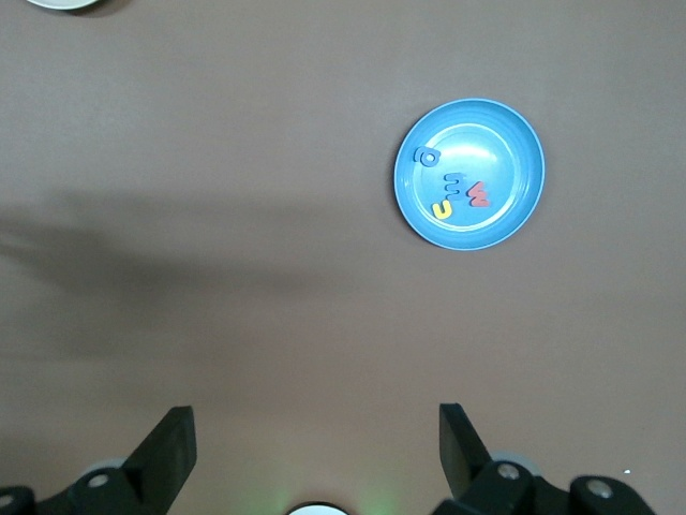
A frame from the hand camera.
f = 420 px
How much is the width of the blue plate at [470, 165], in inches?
I'd put it at 7.6 in.
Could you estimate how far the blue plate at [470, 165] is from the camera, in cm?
55.5 cm from the camera.
